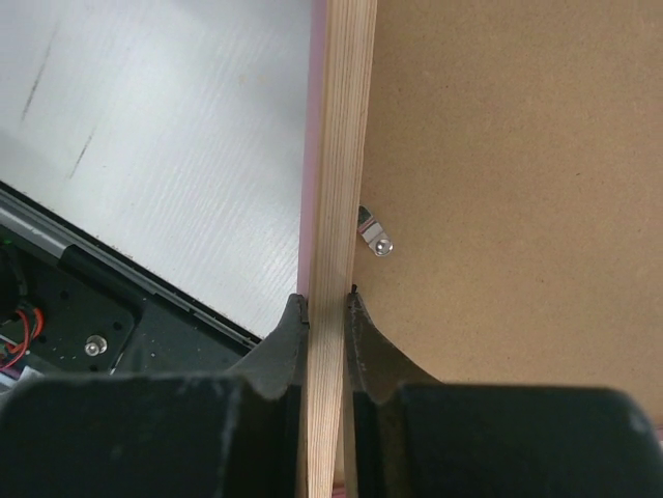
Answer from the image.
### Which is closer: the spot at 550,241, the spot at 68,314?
The spot at 550,241.

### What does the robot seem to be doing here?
It seems to be gripping the wooden edge of a brown-backed frame or panel, perhaps to hold or move it.

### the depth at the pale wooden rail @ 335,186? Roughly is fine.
~127 mm.

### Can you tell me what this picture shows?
A black two-fingered gripper holds a pale wooden strip at the edge of a brown board with a small metal clip on it, with a whitish surface and some dark equipment with red wires to the left.

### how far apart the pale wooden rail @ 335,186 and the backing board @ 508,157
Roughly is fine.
~99 mm.

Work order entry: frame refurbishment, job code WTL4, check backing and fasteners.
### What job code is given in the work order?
WTL4

